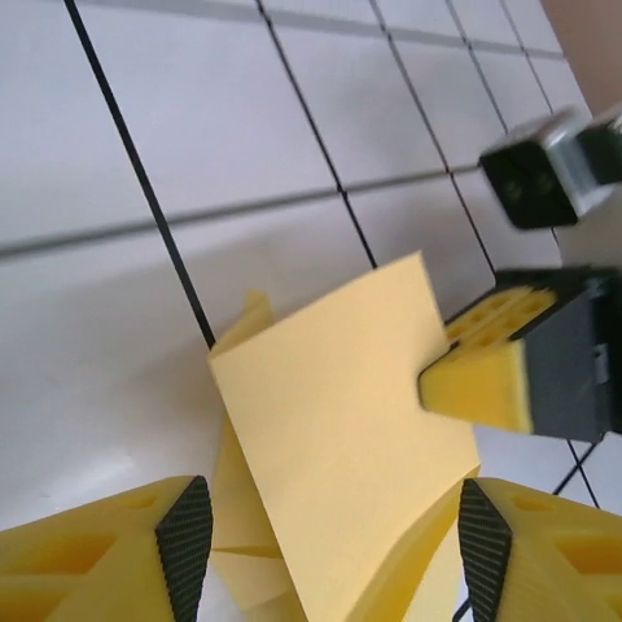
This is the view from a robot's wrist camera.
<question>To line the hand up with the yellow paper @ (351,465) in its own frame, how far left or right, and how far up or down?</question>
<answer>0.6 cm right and 4.6 cm down</answer>
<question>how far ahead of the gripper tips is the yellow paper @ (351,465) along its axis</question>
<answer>5.9 cm</answer>
